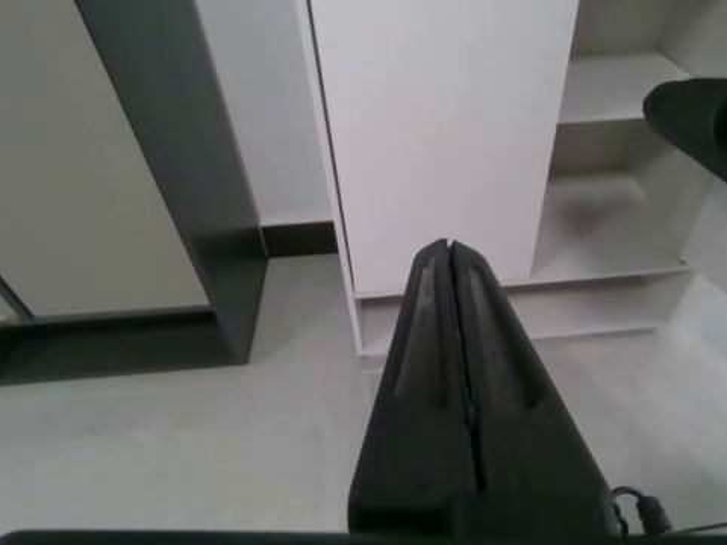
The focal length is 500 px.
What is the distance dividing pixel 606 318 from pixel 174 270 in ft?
1.991

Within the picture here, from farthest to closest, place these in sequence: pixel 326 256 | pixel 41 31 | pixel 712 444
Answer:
pixel 326 256
pixel 712 444
pixel 41 31

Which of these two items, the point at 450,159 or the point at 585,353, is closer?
the point at 450,159

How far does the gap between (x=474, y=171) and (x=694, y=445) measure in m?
0.451

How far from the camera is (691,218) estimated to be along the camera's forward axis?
602mm

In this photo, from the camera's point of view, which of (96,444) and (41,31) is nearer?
(41,31)

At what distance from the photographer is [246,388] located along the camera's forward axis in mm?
729

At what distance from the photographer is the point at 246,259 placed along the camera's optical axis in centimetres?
80.8

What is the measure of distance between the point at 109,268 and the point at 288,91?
0.346 meters

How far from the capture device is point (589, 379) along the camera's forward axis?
2.212ft

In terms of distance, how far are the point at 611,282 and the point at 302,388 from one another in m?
0.506

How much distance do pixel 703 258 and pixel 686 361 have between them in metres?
0.166

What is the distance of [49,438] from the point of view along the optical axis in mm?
703

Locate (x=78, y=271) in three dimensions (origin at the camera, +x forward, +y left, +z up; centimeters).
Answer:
(62.6, 34.1, 0.1)

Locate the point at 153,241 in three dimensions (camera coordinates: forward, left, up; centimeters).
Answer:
(59.6, 24.0, 3.6)

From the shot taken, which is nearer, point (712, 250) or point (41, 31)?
point (41, 31)

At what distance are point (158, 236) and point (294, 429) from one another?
298mm

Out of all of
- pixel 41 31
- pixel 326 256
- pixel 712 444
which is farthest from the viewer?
pixel 326 256

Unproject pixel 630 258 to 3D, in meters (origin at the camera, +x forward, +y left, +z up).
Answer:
(0.648, -0.367, 0.020)

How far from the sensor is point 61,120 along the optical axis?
499mm

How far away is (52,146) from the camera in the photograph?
1.695ft

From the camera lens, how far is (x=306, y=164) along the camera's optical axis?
0.818 meters

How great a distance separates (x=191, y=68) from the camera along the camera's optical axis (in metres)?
0.649
